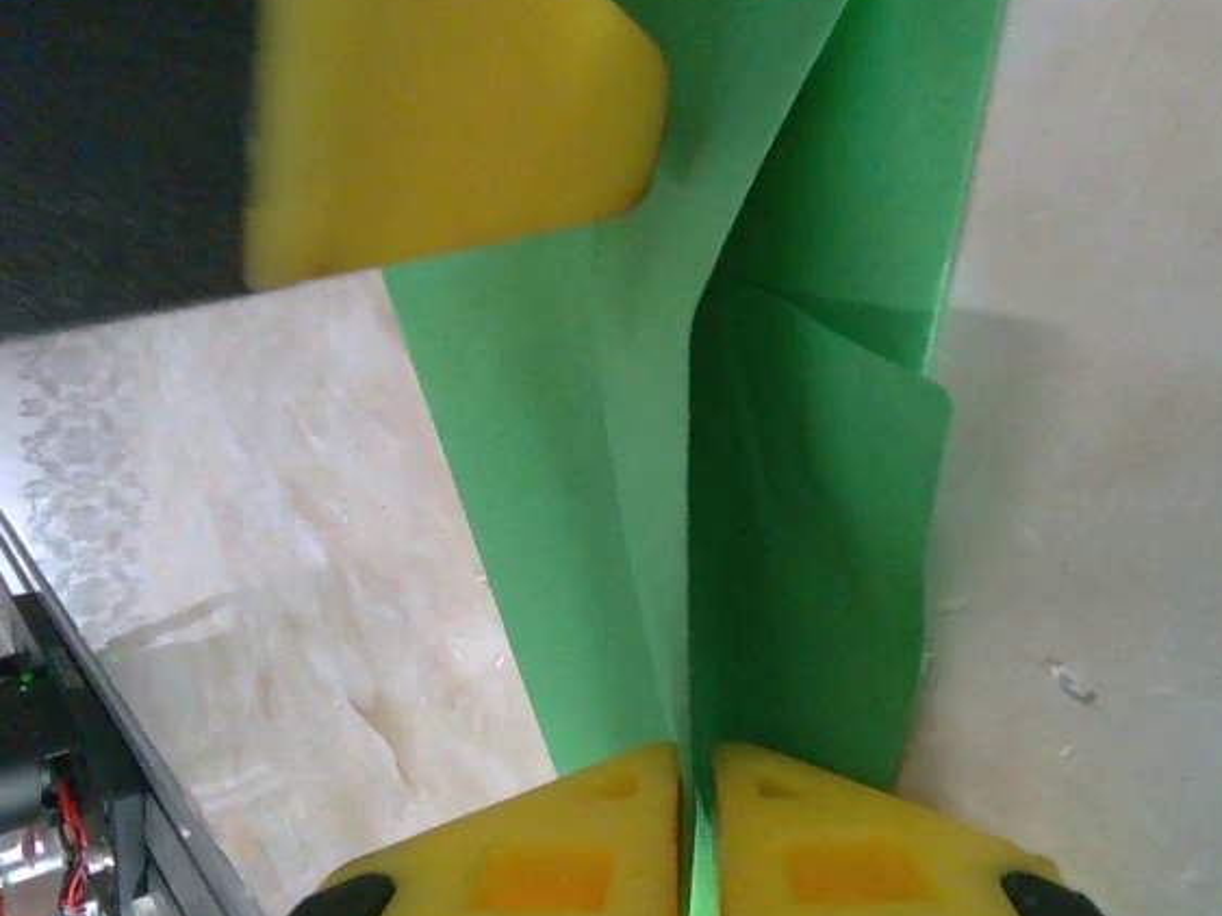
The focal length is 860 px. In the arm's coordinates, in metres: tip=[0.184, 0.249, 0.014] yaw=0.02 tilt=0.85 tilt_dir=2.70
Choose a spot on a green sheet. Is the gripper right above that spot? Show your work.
Green sheet: pixel (697, 495)
Going straight down, the gripper lands at: (739, 766)
Offset right in the image ~ -0.002 m
Offset up in the image ~ 0.031 m
Image right, in the arm's axes = (cos(yaw), sin(yaw)) = (cos(0.02), sin(0.02)) = (1.000, 0.020)
Image up, in the arm's axes = (-sin(yaw), cos(yaw)) = (-0.020, 1.000)
Move = offset right * image right + offset up * image up = -0.002 * (1.000, 0.020) + 0.031 * (-0.020, 1.000) = (-0.003, 0.031) m
New position = tip + move = (0.184, 0.249) + (-0.003, 0.031) = (0.181, 0.280) m
Distance to move = sqrt((-0.003)**2 + 0.031**2) = 0.031 m
Lined up (within 0.02 m)? 0.031 >= 0.02, so no
